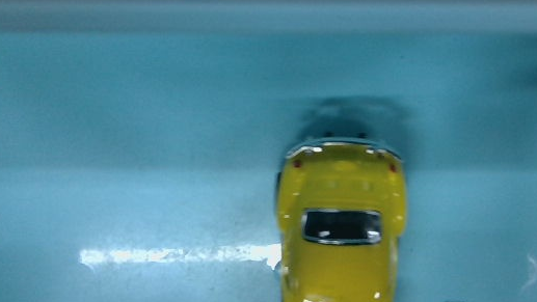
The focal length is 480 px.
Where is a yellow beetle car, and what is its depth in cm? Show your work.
Location: (342, 186)
Edges: (282, 259), (396, 259)
Span in the image = 396 - 282 = 114 px
Real span ≈ 3.9 cm
Depth = focal length × real span / span in the image = 480 × 3.9 / 114 = 16.4 cm
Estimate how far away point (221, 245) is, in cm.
19.7
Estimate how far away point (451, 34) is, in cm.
16.3
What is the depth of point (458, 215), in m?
0.193
